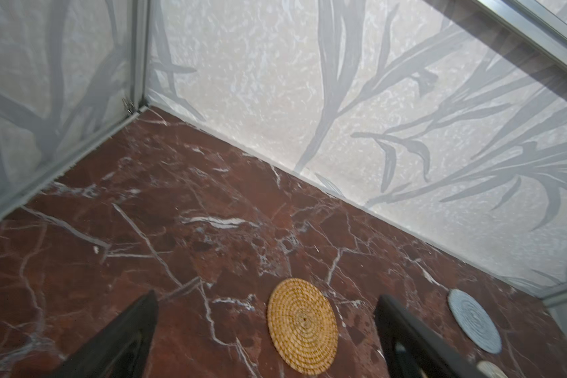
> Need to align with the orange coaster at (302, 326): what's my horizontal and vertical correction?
right by 52 millimeters and down by 212 millimeters
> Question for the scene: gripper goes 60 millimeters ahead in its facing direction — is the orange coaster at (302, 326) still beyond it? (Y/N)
Y
